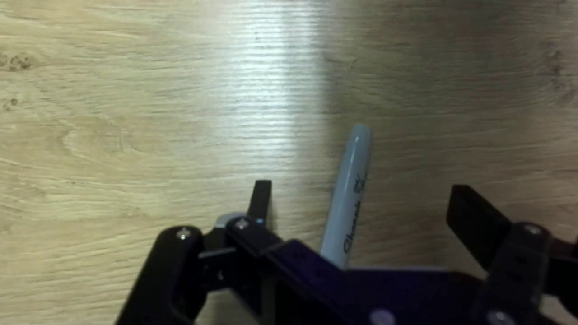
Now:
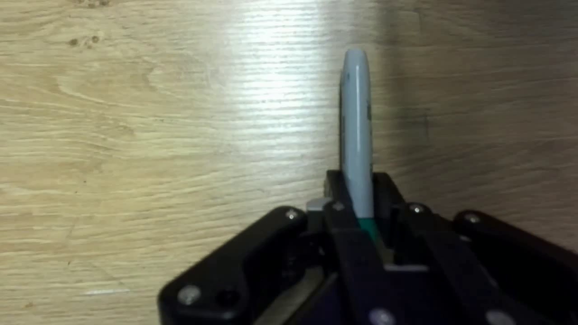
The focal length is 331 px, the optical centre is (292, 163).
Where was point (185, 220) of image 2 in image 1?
[89, 283]
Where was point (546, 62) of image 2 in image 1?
[449, 131]
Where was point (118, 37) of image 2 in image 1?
[37, 99]
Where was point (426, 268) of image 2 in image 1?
on the gripper
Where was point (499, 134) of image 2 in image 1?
[399, 202]
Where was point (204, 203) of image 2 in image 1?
[109, 266]
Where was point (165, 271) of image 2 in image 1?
out of view
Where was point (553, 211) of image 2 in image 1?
hidden
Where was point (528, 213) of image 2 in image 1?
hidden
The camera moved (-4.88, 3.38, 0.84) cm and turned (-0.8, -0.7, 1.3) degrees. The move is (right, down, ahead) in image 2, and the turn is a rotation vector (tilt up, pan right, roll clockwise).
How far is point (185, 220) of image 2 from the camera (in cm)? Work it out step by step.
Same point in image 1: (89, 283)
Lens distortion: small
Without the rotation = (89, 283) rotated by (0.8, 0.7, -1.3) degrees = (98, 281)
Parallax in x = 98 - 185 = -87 px
Pixels from centre = 98 - 292 = -194 px
Depth = (focal length * move right - pixels from centre * move ahead) / parallax = (331 * (-4.88) - (-194) * 0.84) / (-87) = (-1615.28 - (-162.96)) / (-87) = -1452.32 / (-87) = 16.7 cm
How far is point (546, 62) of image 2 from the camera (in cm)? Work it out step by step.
Same point in image 1: (449, 131)
Lens distortion: small
Without the rotation = (449, 131) rotated by (0.8, 0.7, -1.3) degrees = (453, 122)
Parallax in x = 453 - 546 = -93 px
Pixels from centre = 453 - 292 = 161 px
Depth = (focal length * move right - pixels from centre * move ahead) / parallax = (331 * (-4.88) - 161 * 0.84) / (-93) = (-1615.28 - 135.24) / (-93) = -1750.52 / (-93) = 18.8 cm
